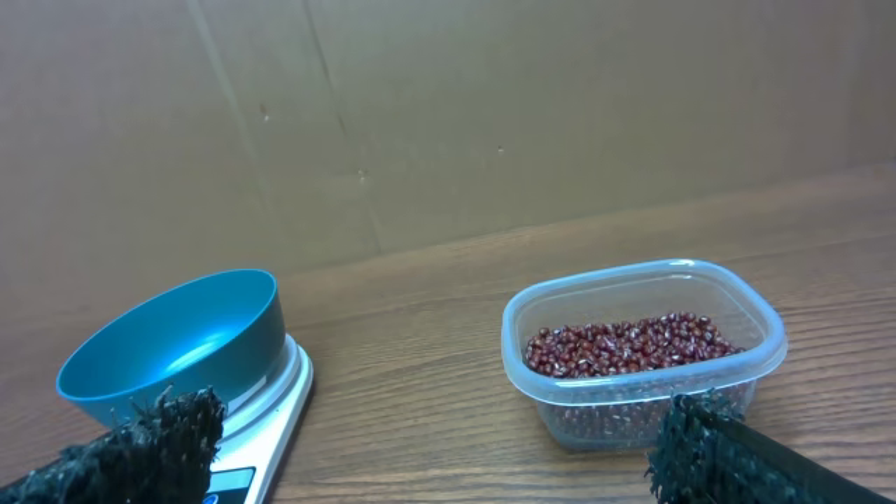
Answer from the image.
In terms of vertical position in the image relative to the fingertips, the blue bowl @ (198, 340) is further up.
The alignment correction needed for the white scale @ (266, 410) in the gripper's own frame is 142mm to the left and 193mm down.
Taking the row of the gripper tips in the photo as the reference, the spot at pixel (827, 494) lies below it.
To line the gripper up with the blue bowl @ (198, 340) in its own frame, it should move 238mm to the left and 189mm down.
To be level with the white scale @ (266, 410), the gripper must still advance 200mm.
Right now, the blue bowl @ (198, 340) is 417mm from the gripper tips.
